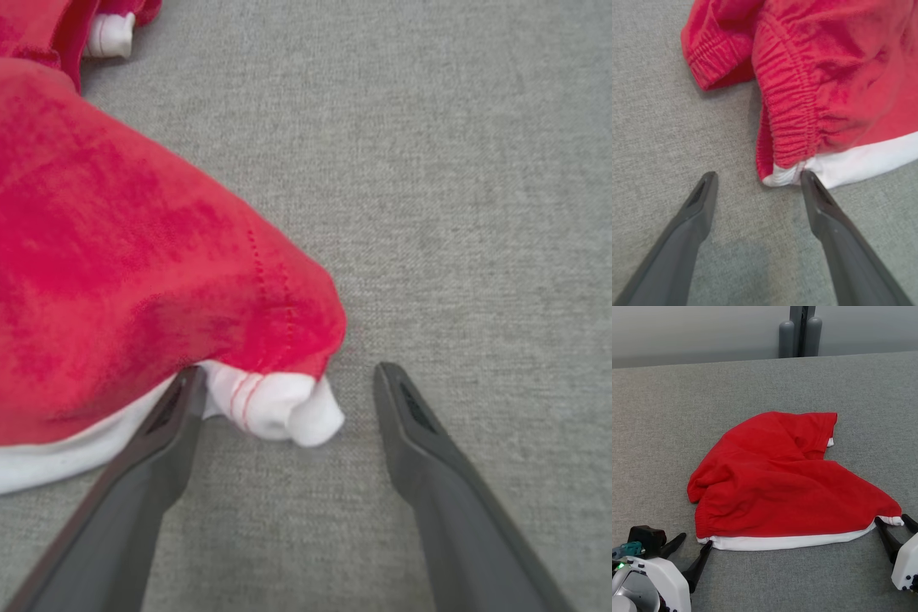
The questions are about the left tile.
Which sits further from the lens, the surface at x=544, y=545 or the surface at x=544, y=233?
Probably the surface at x=544, y=233.
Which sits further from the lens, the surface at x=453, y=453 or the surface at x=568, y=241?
Probably the surface at x=568, y=241.
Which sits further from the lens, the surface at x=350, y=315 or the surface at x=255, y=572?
Probably the surface at x=350, y=315.
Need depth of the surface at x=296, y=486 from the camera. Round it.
That's 3 inches.
